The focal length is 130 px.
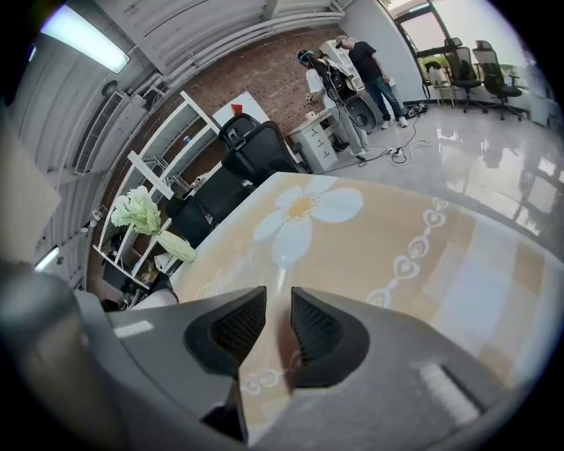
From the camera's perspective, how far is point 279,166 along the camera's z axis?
3.300ft

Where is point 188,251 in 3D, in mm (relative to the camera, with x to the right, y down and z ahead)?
(-273, 89, 354)

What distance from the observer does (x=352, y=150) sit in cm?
158.9

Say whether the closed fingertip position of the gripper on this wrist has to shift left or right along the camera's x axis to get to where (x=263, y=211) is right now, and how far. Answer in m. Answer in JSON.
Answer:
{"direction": "left", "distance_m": 0.025}

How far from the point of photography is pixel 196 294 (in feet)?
0.739

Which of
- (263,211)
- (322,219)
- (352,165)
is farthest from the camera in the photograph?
(352,165)

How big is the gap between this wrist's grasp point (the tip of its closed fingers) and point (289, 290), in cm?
2.9

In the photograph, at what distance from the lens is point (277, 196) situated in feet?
0.958

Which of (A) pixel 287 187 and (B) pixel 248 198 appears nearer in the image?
(A) pixel 287 187

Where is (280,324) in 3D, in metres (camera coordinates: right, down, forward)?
(0.002, 0.093, 0.103)

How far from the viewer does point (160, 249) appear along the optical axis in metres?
2.036

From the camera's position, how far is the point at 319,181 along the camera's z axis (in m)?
0.224

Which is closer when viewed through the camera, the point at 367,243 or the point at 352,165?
the point at 367,243

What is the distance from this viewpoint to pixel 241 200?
4.600 feet

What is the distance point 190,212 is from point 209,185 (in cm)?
35.7

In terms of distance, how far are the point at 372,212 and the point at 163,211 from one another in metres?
2.866

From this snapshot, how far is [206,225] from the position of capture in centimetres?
127.0

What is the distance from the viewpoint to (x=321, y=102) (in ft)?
6.215

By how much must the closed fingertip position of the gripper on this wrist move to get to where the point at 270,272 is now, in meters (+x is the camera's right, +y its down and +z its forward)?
(-0.002, 0.008, 0.049)

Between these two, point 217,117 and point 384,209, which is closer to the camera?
point 384,209

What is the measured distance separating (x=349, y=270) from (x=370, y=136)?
2.735 m

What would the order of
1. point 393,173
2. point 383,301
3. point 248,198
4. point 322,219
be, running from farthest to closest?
1. point 393,173
2. point 248,198
3. point 322,219
4. point 383,301

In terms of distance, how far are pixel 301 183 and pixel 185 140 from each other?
1.738 m

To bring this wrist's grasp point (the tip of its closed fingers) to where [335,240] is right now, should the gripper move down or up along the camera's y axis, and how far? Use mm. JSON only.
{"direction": "up", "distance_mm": 34}

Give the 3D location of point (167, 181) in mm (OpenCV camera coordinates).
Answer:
(-1524, -569, 1482)

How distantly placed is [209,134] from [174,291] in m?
1.844

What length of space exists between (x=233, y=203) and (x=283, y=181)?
1.168 m
